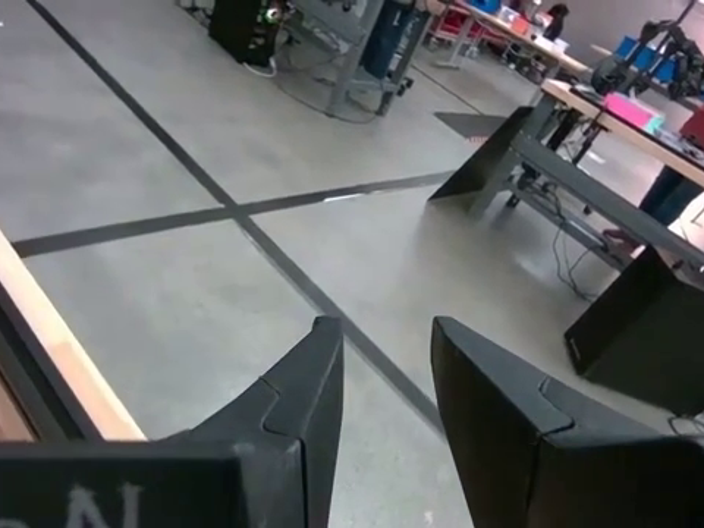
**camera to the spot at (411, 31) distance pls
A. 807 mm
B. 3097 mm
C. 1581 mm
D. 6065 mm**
B. 3097 mm

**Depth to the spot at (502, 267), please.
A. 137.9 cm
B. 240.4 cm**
B. 240.4 cm

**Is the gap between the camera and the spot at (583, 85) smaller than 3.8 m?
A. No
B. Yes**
B. Yes

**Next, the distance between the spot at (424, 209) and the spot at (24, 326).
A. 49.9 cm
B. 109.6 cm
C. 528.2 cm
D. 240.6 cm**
D. 240.6 cm

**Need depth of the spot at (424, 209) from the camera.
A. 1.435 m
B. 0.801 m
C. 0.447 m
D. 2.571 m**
D. 2.571 m

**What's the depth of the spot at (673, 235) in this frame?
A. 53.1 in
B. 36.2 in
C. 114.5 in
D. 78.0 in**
D. 78.0 in

